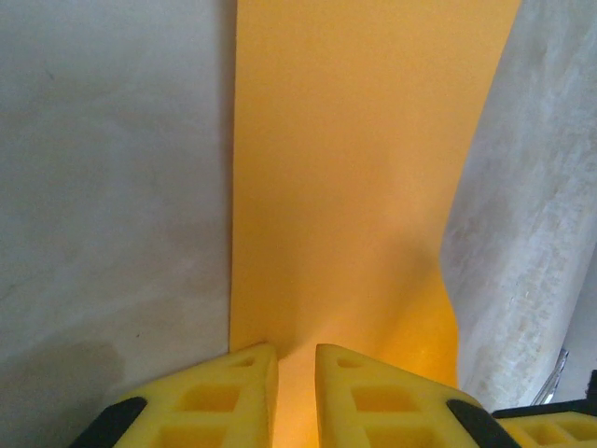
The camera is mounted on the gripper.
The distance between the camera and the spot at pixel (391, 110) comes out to 10.0 cm.
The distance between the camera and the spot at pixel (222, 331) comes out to 8.1 cm.
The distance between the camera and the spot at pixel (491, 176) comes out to 16.3 cm.
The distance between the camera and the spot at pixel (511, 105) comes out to 15.7 cm.
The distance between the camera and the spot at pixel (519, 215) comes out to 20.6 cm.
